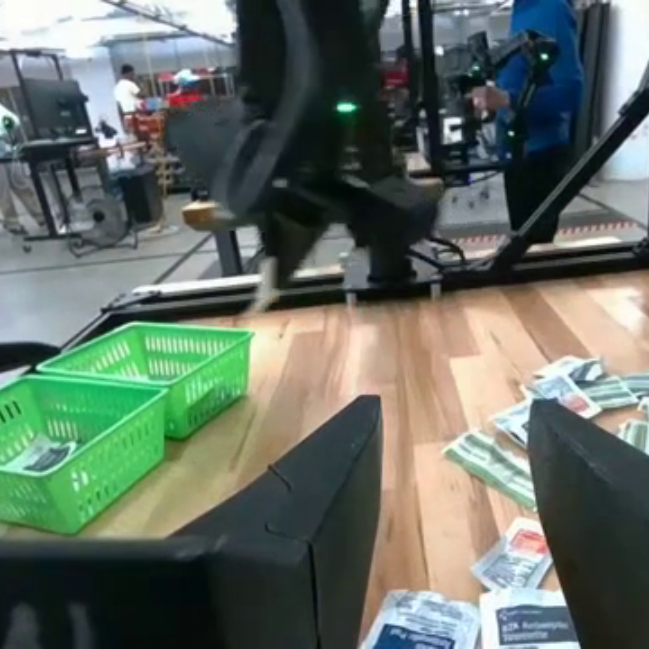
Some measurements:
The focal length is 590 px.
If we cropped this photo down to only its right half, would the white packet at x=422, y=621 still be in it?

Yes

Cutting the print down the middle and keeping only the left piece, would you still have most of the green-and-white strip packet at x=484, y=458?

No

